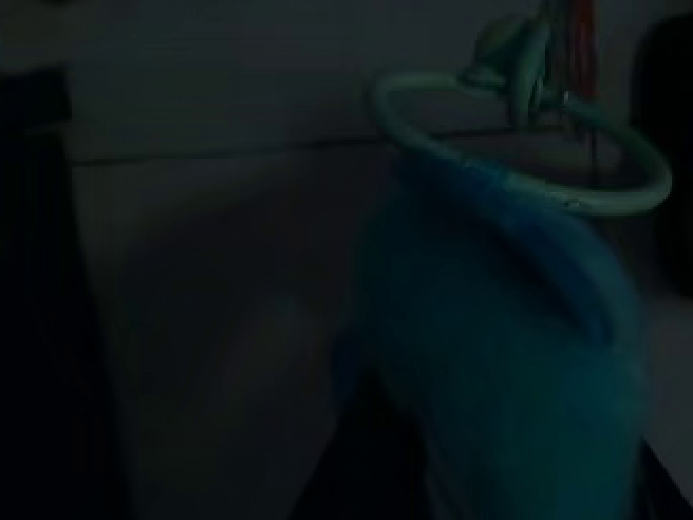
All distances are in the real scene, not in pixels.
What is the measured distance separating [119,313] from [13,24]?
0.229 m

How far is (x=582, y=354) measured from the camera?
69mm

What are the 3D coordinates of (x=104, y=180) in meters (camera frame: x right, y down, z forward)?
(-0.182, -0.060, 0.654)

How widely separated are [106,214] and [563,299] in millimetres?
625

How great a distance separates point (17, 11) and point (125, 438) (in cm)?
34.1

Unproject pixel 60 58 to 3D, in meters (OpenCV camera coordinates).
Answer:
(-0.203, -0.144, 0.618)

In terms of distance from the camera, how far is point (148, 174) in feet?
2.126

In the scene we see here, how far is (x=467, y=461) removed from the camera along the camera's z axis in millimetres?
70

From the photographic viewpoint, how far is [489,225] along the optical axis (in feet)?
0.252

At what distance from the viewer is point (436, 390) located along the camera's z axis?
0.240 ft

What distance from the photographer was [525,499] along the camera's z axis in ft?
0.221

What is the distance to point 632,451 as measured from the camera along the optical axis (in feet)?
0.228

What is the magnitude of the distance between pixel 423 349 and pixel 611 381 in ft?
0.054

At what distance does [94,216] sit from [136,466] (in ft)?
0.693

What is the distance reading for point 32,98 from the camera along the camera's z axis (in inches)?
23.52

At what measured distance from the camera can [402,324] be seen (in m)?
0.077

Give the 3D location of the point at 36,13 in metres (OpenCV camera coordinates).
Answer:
(-0.209, -0.167, 0.589)
